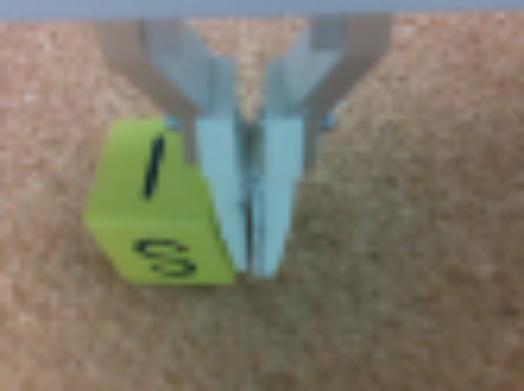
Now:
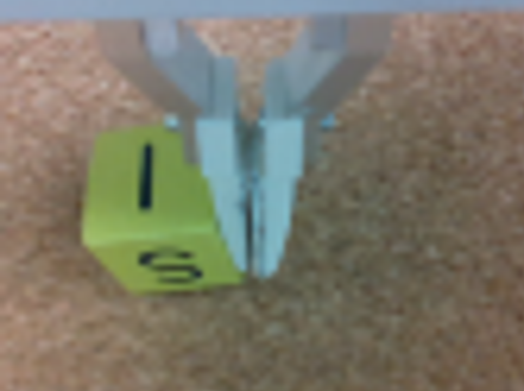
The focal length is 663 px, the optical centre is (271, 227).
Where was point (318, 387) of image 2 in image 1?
[53, 376]
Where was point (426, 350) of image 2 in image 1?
[169, 347]
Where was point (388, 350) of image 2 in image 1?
[132, 345]
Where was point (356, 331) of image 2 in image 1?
[106, 324]
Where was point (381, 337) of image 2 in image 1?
[129, 332]
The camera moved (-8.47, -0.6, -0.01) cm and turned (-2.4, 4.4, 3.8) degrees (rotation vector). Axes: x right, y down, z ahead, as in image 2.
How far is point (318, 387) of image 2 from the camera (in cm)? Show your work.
Match in image 1: (53, 376)
Lens distortion: small
Without the rotation = (53, 376) rotated by (2.4, -4.4, -3.8) degrees = (7, 367)
Shift in x = 7 - 318 = -311 px
Pixels from centre = 7 - 271 = -264 px
Depth = (focal length * move right - pixels from centre * move ahead) / shift = (663 * (-8.47) - (-264) * (-0.01)) / (-311) = (-5615.61 - 2.64) / (-311) = -5618.25 / (-311) = 18.1 cm
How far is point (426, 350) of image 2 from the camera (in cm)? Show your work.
Match in image 1: (169, 347)
Lens distortion: small
Without the rotation = (169, 347) rotated by (2.4, -4.4, -3.8) degrees = (124, 328)
Shift in x = 124 - 426 = -302 px
Pixels from centre = 124 - 271 = -147 px
Depth = (focal length * move right - pixels from centre * move ahead) / shift = (663 * (-8.47) - (-147) * (-0.01)) / (-302) = (-5615.61 - 1.47) / (-302) = -5617.08 / (-302) = 18.6 cm
